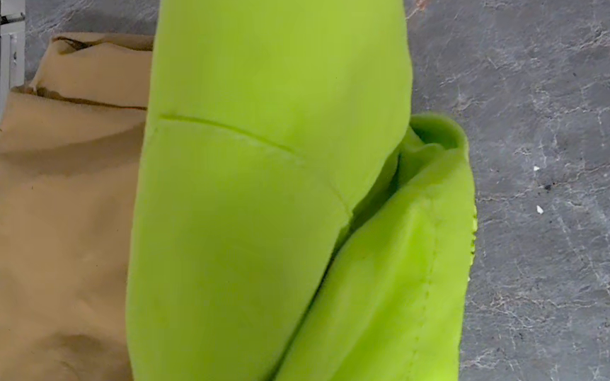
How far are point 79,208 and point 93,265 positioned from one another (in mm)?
42

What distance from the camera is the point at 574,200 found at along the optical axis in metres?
0.330

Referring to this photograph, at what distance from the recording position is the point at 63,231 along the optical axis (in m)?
0.326

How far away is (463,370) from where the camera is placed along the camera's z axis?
0.322 metres

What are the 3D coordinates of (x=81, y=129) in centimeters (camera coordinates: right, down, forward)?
(-17.6, -4.5, 35.1)

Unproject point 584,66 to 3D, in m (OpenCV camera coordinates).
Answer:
(0.167, -0.068, 0.341)

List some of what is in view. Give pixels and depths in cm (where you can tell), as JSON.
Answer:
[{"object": "lime green shorts", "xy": [270, 241]}, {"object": "tan shorts", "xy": [58, 271], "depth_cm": 33.5}]

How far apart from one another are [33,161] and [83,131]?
0.150ft

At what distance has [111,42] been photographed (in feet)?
1.173

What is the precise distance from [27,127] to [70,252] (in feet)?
0.351

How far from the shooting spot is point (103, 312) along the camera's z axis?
333 millimetres

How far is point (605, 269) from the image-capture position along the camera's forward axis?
323 mm

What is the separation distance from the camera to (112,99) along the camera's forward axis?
0.355 m

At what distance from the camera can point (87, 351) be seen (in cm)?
32.8
